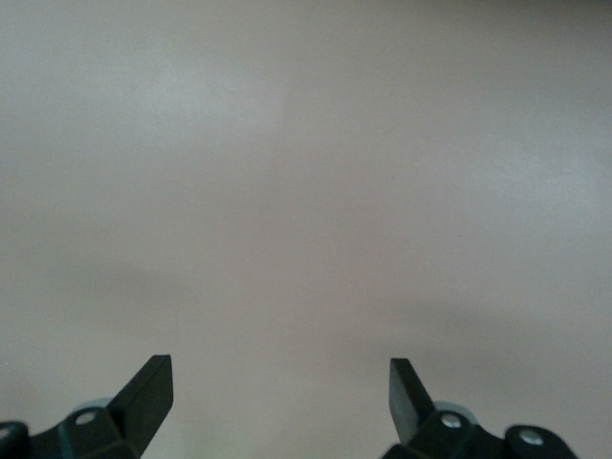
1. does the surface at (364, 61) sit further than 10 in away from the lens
yes
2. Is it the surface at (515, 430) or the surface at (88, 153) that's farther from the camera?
surface at (88, 153)
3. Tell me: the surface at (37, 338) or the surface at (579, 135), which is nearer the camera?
surface at (579, 135)
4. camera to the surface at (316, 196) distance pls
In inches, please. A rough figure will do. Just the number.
21
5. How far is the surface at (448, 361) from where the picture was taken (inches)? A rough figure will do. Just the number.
22
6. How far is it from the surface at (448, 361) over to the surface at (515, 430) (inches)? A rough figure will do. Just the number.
20
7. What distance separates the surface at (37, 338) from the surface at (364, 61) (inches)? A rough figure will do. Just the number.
26
